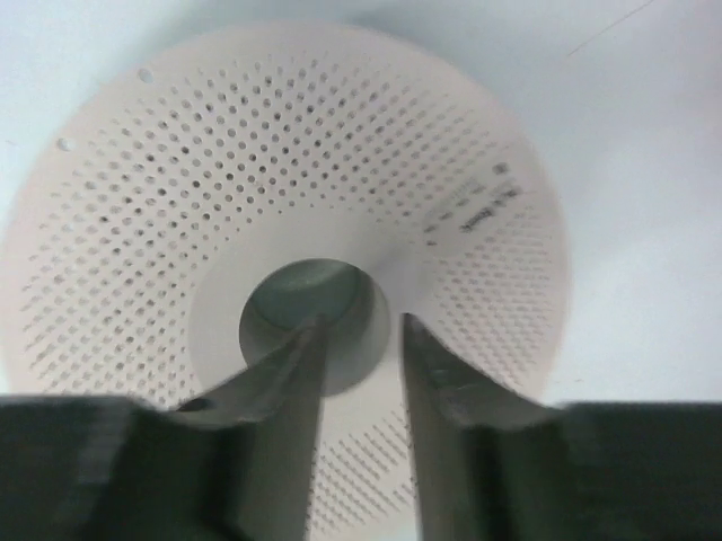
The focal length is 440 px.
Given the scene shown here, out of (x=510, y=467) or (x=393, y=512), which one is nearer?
(x=510, y=467)

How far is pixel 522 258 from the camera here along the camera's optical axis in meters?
0.16

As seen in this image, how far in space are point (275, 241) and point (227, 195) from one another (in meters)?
0.02

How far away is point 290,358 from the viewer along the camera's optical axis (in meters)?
0.10

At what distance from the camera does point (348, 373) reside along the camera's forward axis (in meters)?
0.17

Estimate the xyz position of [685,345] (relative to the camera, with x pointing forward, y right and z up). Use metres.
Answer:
(0.282, 0.206, -0.047)

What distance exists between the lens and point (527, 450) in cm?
4.1

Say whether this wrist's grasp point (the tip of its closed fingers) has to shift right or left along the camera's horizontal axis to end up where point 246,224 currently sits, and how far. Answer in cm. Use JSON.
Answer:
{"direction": "left", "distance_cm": 3.5}

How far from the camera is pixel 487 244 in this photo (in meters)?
0.16

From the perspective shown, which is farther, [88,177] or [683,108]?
[683,108]

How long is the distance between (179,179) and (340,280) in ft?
0.26

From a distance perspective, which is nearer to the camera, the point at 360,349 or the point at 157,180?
the point at 157,180

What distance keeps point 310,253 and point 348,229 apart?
0.047 feet

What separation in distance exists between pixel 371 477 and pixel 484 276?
9.1cm

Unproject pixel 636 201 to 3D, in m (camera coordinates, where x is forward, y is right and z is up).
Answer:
(0.241, 0.149, 0.040)

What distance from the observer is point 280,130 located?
0.424ft

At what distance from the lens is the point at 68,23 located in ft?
0.54

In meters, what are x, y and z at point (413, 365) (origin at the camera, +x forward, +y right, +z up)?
(0.109, 0.012, -0.023)

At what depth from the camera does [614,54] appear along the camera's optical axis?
0.700 feet

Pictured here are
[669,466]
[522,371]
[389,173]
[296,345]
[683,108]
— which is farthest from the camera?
[683,108]

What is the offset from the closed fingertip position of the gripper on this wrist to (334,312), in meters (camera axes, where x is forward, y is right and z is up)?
(0.038, -0.012, 0.000)

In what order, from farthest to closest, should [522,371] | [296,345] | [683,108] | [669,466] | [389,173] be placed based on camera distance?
[683,108], [522,371], [389,173], [296,345], [669,466]

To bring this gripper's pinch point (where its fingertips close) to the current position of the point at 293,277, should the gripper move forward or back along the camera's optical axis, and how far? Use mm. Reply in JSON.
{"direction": "forward", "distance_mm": 29}

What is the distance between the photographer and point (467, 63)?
200mm

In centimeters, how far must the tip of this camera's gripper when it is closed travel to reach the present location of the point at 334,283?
3.9

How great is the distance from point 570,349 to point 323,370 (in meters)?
0.18

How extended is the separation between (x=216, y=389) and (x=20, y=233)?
8.3cm
